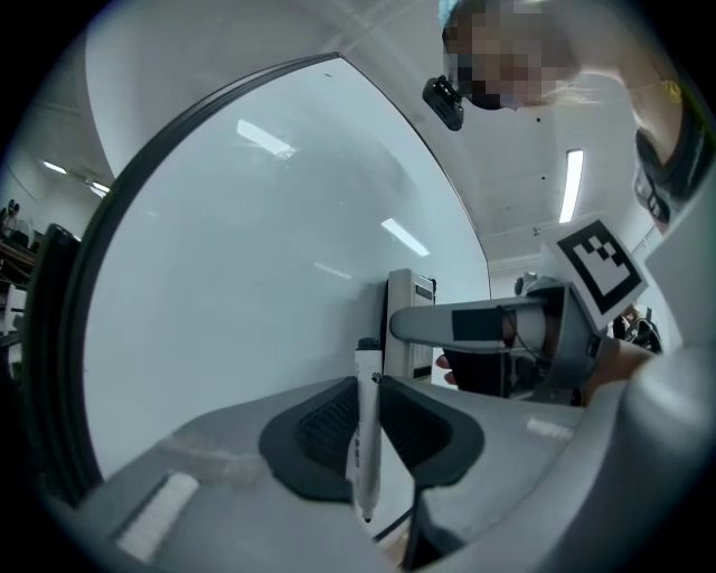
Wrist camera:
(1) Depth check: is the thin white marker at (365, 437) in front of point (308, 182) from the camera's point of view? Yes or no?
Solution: yes
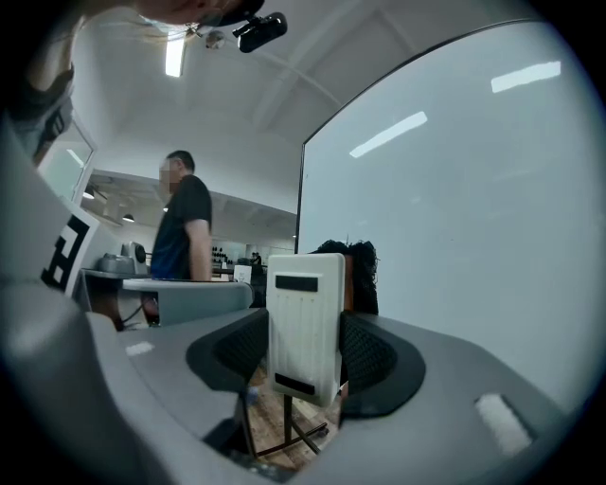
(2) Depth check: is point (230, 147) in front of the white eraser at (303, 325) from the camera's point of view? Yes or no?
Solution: no
